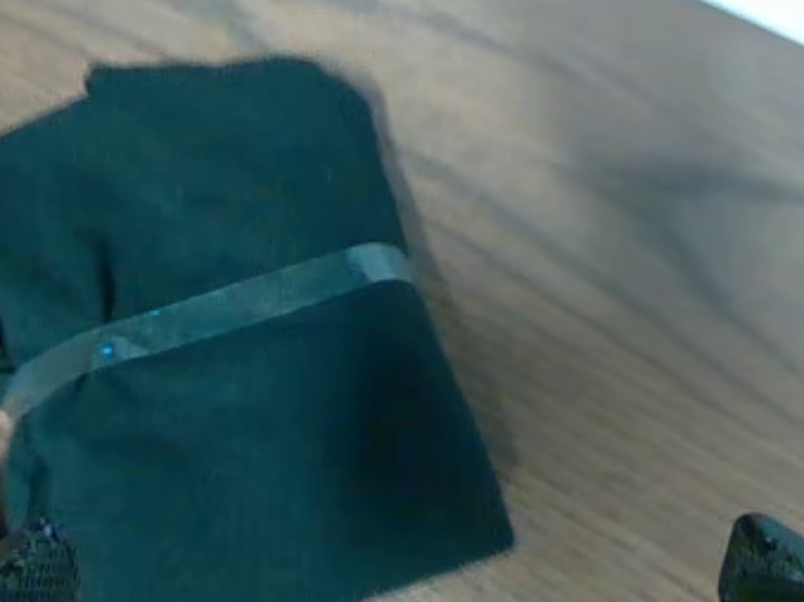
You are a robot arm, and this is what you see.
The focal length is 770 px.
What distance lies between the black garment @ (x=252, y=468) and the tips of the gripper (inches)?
About 4.6in straight-line.
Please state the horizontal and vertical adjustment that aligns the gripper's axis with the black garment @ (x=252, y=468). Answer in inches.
Move the gripper 1.3in left and 2.4in down.
